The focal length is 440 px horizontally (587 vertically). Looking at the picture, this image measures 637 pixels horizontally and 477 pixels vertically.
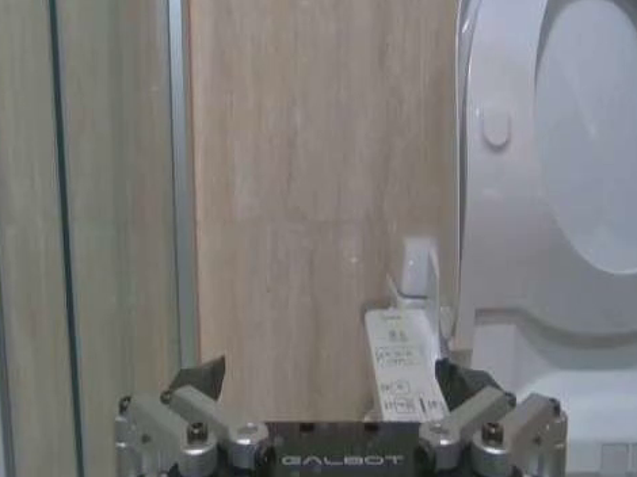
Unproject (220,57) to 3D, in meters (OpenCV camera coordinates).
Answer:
(-0.186, -0.256, 0.827)

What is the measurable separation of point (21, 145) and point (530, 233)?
539 mm

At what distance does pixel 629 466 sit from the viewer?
467 millimetres

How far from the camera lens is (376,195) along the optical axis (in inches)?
33.49

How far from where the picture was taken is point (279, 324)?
0.848 metres

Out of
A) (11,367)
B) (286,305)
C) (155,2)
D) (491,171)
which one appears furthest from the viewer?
(286,305)

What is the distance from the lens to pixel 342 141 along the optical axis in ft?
2.757

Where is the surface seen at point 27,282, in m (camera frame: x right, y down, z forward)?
(-0.303, 0.034, 0.455)

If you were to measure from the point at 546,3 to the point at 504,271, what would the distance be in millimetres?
252

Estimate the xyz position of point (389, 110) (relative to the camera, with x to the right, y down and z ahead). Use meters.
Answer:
(0.135, -0.183, 0.841)

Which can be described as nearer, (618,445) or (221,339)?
(618,445)

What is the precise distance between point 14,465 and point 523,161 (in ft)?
1.863

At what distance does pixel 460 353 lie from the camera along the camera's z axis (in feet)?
1.752

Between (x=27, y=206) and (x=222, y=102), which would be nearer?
(x=27, y=206)

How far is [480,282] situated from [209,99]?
55.8 cm

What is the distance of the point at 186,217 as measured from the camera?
80.2cm

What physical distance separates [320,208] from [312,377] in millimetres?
251

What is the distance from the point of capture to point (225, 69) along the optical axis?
2.719 feet

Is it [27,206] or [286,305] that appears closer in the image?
[27,206]

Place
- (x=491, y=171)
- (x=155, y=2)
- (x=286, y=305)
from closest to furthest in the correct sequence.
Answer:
(x=491, y=171)
(x=155, y=2)
(x=286, y=305)

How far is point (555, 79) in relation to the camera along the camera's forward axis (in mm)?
567

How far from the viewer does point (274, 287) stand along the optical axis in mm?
846

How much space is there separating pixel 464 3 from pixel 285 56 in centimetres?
37.5
